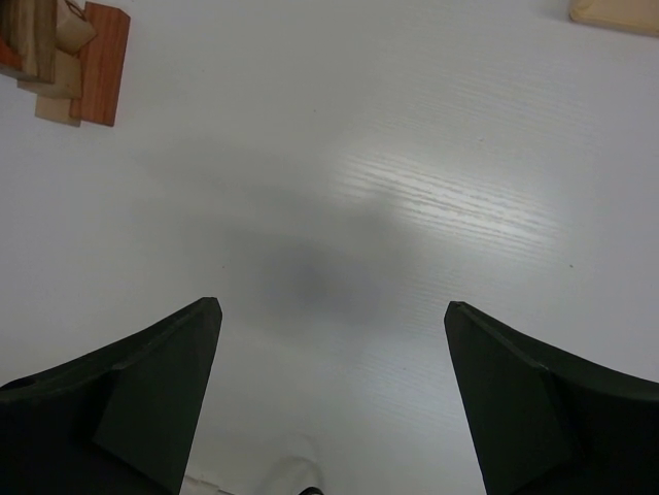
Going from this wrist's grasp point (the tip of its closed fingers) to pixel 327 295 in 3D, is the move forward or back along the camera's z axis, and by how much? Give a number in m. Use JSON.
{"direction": "forward", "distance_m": 0.185}

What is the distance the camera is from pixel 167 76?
1.070ft

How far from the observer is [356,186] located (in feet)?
1.054

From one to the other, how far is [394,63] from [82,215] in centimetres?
29.0

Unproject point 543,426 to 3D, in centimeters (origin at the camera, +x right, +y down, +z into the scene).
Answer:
(4.1, 3.4, 7.9)

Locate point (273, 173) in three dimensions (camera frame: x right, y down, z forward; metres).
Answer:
(-0.051, -0.063, 0.327)

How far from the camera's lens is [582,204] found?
30.5 centimetres

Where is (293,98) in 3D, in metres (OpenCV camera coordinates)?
(-0.034, -0.121, 0.318)

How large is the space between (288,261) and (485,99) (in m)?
0.197

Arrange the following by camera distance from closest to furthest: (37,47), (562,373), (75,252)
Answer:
(562,373), (37,47), (75,252)

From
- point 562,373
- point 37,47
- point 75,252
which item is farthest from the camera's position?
point 75,252

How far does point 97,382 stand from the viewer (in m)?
0.075

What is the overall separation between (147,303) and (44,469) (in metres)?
0.314

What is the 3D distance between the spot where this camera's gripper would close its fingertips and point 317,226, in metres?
0.185

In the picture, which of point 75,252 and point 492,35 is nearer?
point 492,35

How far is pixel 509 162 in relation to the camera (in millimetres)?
307

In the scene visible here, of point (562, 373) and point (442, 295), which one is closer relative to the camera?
point (562, 373)

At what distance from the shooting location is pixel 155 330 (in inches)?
4.31

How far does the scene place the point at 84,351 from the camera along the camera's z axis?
36.4cm

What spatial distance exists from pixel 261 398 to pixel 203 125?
23.5 centimetres

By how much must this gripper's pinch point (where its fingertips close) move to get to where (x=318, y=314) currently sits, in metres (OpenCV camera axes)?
(-0.012, 0.030, 0.188)

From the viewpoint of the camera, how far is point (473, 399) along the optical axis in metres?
0.120

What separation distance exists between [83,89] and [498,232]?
348mm

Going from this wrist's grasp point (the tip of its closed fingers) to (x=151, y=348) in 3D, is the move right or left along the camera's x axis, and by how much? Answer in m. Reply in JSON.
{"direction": "left", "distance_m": 0.041}

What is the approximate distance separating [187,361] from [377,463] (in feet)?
0.938

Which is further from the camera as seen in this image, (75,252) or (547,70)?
(75,252)

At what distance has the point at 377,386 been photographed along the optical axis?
1.113 feet
